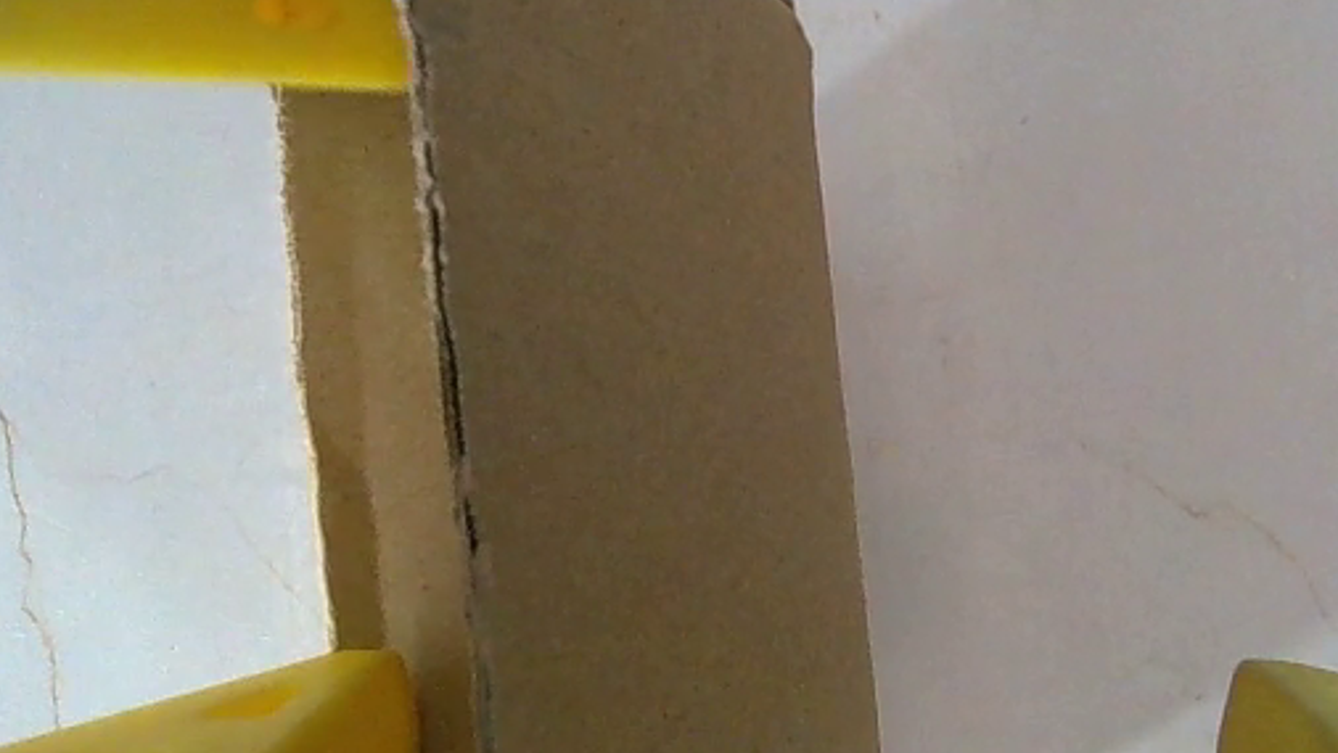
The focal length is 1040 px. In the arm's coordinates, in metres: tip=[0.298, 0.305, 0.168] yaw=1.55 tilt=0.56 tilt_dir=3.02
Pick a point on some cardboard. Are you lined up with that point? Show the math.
Cardboard: pixel (569, 350)
Going straight down, the gripper lands at: (781, 536)
Offset right in the image ≈ -0.020 m
Offset up in the image ≈ 0.031 m
Image right, in the arm's axes = (cos(yaw), sin(yaw)) = (cos(1.55), sin(1.55)) = (0.021, 1.000)
Image up, in the arm's axes = (-sin(yaw), cos(yaw)) = (-1.000, 0.021)
Move = offset right · image right + offset up · image up = -0.020 · (0.021, 1.000) + 0.031 · (-1.000, 0.021) = (-0.031, -0.019) m
Goal = tip + move = (0.298, 0.305) + (-0.031, -0.019) = (0.267, 0.286) m
Length of the move = √((-0.031)² + (-0.019)²) = 0.036 m
Lined up (within 0.02 m)? 0.036 ≥ 0.02, so no
